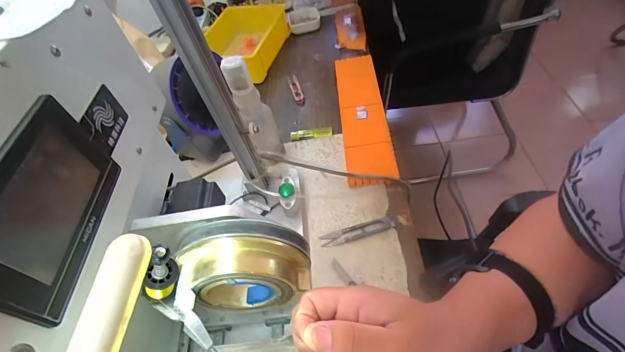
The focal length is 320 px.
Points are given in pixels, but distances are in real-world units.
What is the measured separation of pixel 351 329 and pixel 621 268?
0.842 ft

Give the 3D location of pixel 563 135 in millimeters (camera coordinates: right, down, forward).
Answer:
(1228, -200, 1580)

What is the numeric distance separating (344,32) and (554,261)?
0.655m

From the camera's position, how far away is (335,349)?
0.726 ft

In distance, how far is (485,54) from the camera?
3.029ft

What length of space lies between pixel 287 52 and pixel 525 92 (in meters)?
1.278

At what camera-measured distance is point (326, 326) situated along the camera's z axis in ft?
0.760

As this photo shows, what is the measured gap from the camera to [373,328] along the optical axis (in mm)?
226

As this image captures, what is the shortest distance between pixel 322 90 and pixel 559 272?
0.508 meters

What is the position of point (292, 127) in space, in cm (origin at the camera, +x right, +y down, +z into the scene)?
(-3.8, -9.4, 62.6)

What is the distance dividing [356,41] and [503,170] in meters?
0.814

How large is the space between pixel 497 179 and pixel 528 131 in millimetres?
595

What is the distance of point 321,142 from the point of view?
591 millimetres

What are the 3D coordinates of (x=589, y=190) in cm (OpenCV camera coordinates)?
(25.0, 1.3, 29.1)

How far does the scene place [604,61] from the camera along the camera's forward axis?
1410 mm

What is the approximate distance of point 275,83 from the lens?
2.409 feet

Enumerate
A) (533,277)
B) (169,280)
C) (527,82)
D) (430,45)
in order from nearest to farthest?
(169,280)
(533,277)
(430,45)
(527,82)

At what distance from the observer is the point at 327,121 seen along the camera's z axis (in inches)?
24.48

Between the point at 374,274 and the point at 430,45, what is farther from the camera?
the point at 430,45

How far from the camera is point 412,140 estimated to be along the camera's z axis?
156.3 centimetres

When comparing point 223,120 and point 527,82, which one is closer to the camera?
point 223,120

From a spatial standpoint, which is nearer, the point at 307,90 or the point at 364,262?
the point at 364,262

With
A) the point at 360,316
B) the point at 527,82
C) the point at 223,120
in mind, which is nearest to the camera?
the point at 360,316
